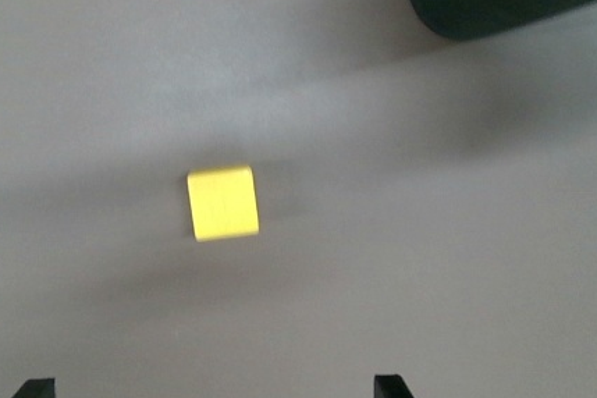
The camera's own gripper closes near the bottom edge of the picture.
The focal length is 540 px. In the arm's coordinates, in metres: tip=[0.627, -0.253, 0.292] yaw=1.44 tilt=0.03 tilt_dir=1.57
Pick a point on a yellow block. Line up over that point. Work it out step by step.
Yellow block: pixel (221, 194)
Where the gripper would land: (222, 231)
Gap right in the image ≈ 0.000 m
Gap up in the image ≈ 0.028 m
Image right, in the arm's axes = (cos(yaw), sin(yaw)) = (cos(1.44), sin(1.44)) = (0.130, 0.991)
Image up, in the arm's axes = (-sin(yaw), cos(yaw)) = (-0.991, 0.130)
Move = gap right × image right + gap up × image up = 0.000 × (0.130, 0.991) + 0.028 × (-0.991, 0.130) = (-0.028, 0.004) m
Target = tip + move = (0.627, -0.253) + (-0.028, 0.004) = (0.599, -0.249) m
Length of the move = √((-0.028)² + 0.004²) = 0.028 m
Lined up already (within 0.02 m)? 0.028 ≥ 0.02, so no
